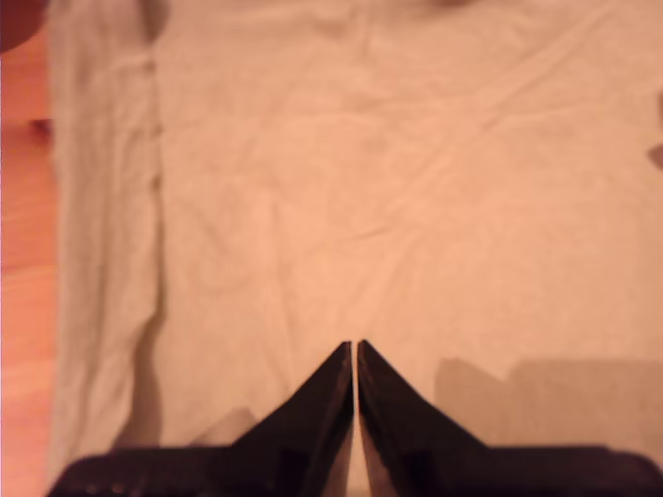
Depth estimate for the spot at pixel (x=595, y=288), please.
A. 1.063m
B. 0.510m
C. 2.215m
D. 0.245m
D
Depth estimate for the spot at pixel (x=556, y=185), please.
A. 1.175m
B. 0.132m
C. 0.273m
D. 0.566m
C
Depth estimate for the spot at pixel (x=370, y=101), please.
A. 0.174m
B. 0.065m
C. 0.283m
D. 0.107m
C
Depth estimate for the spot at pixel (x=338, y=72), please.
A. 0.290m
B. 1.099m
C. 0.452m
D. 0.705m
A
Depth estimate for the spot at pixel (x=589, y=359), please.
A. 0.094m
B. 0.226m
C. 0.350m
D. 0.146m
B
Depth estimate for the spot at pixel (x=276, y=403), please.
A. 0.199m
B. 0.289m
A
